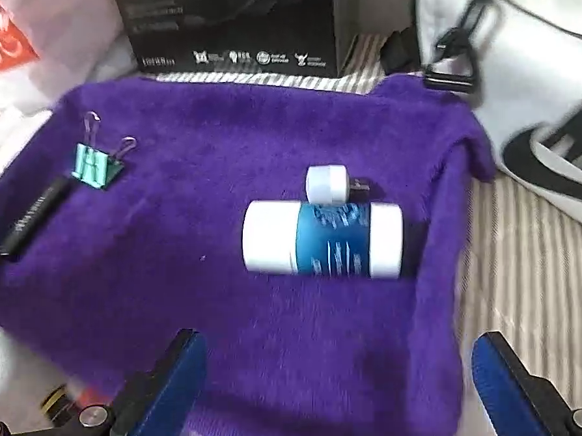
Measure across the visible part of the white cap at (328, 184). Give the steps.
True size ≈ 2.5 cm
Endpoints: (306, 184), (349, 184)
Size in pixels = 349 - 306 = 43 px
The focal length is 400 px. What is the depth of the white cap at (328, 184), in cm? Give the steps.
Distance from the camera = focal length · true size / size in pixels = 400 · 2.5 / 43 = 23.3 cm
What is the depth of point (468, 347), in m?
0.186
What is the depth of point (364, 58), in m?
0.347
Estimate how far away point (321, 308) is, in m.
0.197
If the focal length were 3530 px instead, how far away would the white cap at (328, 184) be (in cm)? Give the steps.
Distance from the camera = focal length · true size / size in pixels = 3530 · 2.5 / 43 = 205.2 cm
